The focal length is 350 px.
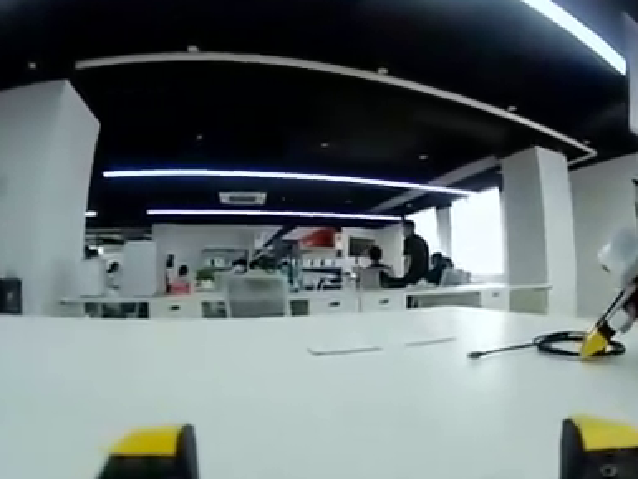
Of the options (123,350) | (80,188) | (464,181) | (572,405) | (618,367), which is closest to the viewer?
(572,405)

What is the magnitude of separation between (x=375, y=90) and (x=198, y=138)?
2232 mm

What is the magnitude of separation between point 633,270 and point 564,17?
2356 mm

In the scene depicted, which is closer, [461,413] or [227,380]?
[461,413]

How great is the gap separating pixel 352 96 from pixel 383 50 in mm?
777

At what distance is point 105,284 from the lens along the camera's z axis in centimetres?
236.7

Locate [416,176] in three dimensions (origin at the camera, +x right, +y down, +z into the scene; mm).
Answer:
(1593, -1061, 5581)

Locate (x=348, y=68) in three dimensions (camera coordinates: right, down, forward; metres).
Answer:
(0.212, -1.488, 2.789)

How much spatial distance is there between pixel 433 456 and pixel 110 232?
6811mm

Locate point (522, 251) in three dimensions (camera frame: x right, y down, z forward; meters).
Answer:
(2.703, 0.121, 4.108)

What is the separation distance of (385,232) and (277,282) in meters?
4.328

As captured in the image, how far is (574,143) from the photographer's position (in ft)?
12.087

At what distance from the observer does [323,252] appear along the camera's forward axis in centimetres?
606.3

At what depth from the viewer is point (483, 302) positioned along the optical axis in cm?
297.3

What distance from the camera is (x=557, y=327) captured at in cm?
66.8

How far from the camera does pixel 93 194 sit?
17.169 feet

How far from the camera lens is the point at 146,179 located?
5055 millimetres

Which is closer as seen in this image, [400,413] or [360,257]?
[400,413]

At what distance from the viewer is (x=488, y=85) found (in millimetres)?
2993

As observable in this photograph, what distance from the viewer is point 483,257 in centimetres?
552.1

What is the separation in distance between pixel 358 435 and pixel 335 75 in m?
3.281

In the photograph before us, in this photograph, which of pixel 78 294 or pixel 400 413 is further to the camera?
pixel 78 294

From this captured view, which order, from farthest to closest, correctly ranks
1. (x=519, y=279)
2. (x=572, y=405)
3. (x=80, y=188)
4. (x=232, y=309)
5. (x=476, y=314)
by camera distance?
(x=519, y=279) > (x=80, y=188) > (x=232, y=309) > (x=476, y=314) > (x=572, y=405)
